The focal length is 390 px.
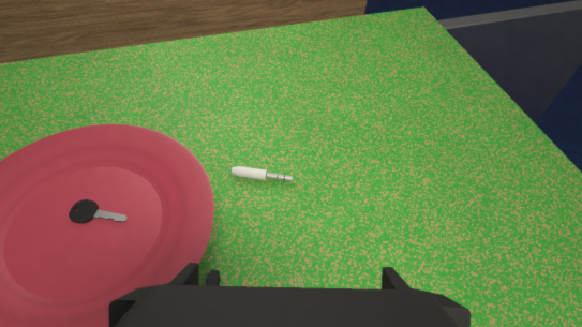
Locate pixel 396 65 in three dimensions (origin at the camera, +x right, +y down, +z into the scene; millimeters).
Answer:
(155, -144, 574)

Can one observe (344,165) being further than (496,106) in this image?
No

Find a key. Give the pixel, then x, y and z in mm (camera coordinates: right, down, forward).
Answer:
(91, 212), at (-199, 49, 392)

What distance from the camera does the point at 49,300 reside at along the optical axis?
1.115ft

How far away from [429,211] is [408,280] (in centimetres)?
8.5

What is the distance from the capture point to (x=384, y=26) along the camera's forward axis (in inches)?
25.12

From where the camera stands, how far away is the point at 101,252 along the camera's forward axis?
370 millimetres

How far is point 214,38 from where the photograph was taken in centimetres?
59.5

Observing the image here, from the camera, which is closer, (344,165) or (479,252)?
(479,252)

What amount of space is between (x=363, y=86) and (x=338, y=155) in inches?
5.31

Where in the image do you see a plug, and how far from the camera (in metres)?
[258, 174], 0.427 metres

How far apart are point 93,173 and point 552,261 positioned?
484 millimetres

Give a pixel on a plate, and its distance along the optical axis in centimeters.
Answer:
(61,262), 36.2 centimeters

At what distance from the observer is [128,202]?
15.95 inches

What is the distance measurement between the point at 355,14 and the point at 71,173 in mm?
721

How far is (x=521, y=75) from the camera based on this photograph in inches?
57.00

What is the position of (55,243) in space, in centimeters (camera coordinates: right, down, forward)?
(-22.4, 7.6, 37.3)

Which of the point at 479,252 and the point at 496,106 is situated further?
the point at 496,106

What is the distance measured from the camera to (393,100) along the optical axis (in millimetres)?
528

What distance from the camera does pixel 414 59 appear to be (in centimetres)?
58.6
